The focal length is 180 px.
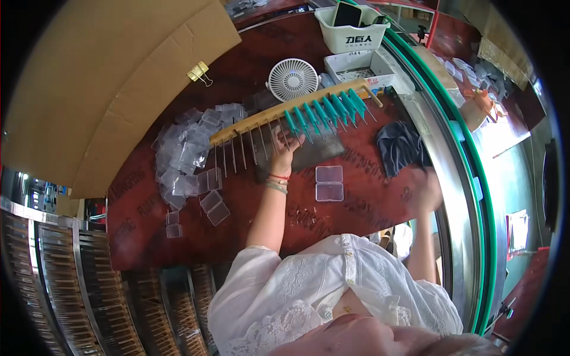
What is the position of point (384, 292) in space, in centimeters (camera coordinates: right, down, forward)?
(15.6, 15.8, 20.0)

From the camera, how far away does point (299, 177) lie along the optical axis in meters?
0.563

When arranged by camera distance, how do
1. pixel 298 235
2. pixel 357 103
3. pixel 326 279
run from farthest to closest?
1. pixel 298 235
2. pixel 357 103
3. pixel 326 279

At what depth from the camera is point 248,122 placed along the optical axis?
47.8cm

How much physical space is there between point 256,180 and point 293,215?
168 mm

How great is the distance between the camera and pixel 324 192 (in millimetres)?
540

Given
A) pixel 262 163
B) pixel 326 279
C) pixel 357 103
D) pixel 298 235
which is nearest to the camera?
pixel 326 279

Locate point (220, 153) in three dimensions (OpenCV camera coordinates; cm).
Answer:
(-22.2, -12.1, 67.3)

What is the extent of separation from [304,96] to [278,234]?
371mm

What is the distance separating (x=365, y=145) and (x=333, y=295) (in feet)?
1.522

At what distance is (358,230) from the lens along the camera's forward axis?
48.7 centimetres

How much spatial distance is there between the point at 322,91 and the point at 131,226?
2.525 ft

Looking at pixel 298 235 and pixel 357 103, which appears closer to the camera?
pixel 357 103

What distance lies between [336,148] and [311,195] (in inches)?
6.69

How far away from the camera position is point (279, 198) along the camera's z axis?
0.447 meters

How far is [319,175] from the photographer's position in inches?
21.22

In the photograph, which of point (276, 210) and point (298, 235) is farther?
point (298, 235)

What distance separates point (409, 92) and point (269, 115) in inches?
20.94

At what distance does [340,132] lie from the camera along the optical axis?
56.2 centimetres

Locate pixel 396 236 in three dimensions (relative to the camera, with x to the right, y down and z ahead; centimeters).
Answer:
(85.0, 36.6, 107.4)

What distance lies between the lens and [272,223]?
434 mm

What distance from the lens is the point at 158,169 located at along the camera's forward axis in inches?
23.70
